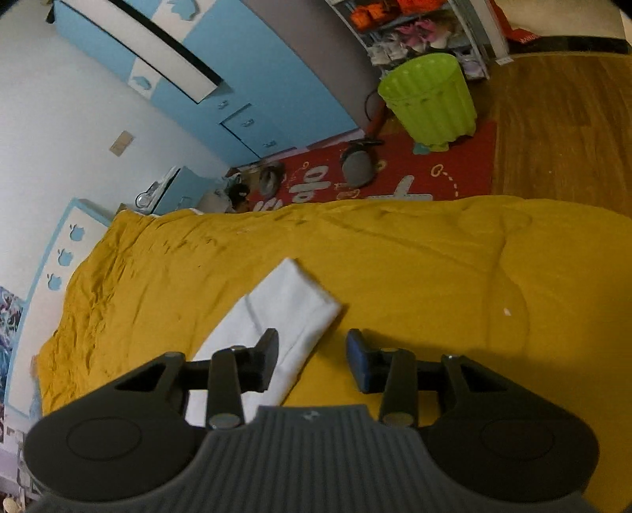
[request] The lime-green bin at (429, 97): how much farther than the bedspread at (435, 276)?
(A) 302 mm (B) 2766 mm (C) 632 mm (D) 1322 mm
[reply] (C) 632 mm
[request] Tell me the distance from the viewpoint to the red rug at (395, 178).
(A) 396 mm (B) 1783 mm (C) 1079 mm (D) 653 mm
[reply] (C) 1079 mm
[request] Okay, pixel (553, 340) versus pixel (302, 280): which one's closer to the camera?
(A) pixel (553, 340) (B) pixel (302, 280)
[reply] (A) pixel (553, 340)
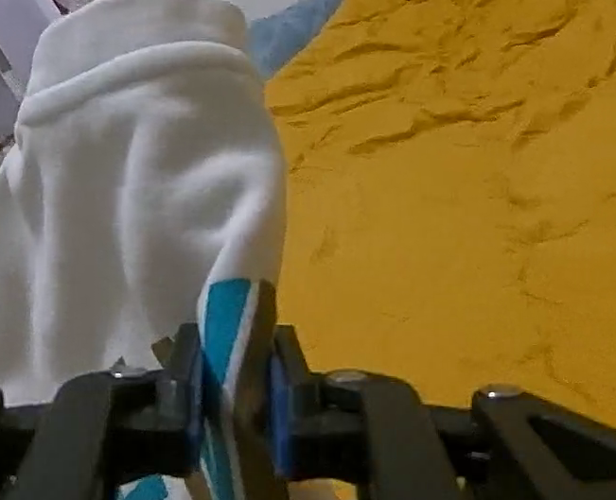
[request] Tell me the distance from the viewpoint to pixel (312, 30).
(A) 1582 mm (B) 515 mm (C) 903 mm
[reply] (A) 1582 mm
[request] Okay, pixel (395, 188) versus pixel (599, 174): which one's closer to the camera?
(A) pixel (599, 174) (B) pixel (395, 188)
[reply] (A) pixel (599, 174)
